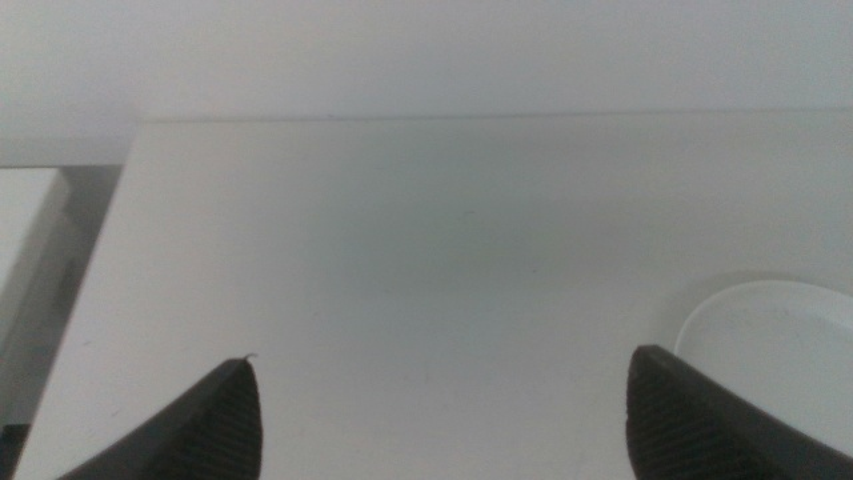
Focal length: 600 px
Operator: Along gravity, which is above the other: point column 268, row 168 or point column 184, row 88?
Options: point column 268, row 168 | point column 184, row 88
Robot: point column 184, row 88
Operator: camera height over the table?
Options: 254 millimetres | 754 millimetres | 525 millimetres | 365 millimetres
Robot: 365 millimetres
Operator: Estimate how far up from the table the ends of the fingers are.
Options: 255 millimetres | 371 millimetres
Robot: 255 millimetres
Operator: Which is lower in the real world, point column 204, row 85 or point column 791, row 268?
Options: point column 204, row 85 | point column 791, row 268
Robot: point column 791, row 268
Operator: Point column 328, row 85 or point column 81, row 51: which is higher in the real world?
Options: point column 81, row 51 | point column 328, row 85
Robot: point column 81, row 51
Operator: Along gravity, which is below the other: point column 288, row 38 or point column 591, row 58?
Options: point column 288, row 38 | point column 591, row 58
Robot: point column 591, row 58
